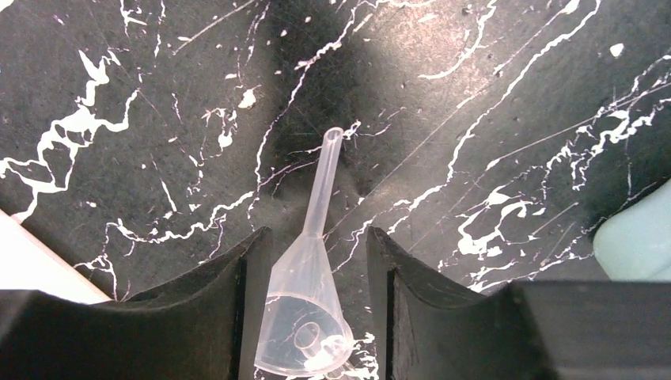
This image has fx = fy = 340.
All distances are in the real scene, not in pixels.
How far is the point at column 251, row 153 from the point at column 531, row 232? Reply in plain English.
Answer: In the real scene, the point at column 251, row 153 and the point at column 531, row 232 are separated by 14.6 centimetres, point to point.
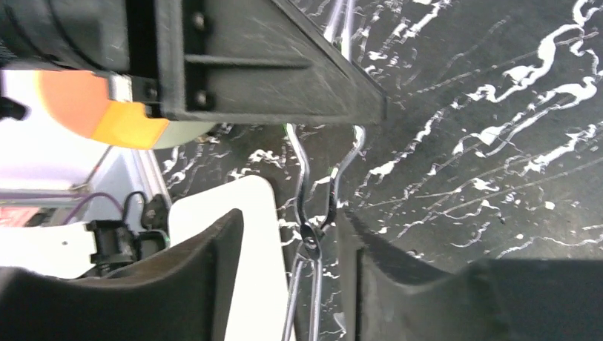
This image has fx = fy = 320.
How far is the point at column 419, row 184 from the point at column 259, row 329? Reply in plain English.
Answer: In the real scene, the point at column 419, row 184 and the point at column 259, row 329 are separated by 28.7 centimetres, point to point.
